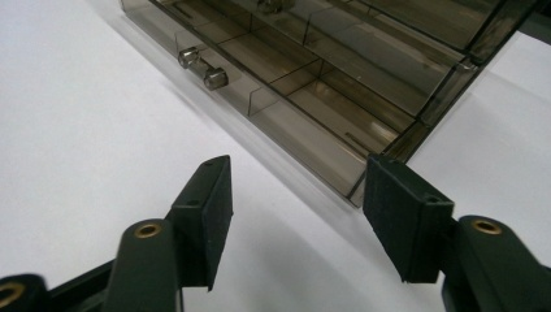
Measured from the camera, the knobs near (x=203, y=68) is 16.3 centimetres away.
The camera sees the point at (x=390, y=294) at a depth of 11.8 centimetres.
The point at (x=550, y=104) is farther from the camera than the point at (x=202, y=290) by 12.1 centimetres.
For the point at (x=420, y=211) versus the point at (x=18, y=91), closer to the camera is the point at (x=420, y=211).
Seen from the camera, the point at (x=539, y=176) lies at a depth of 17.6 centimetres.
The estimated distance from the knobs near (x=203, y=68) to the point at (x=18, y=91) is 10.4 centimetres.
Seen from the camera, the point at (x=524, y=76) lies at a depth of 25.6 centimetres.
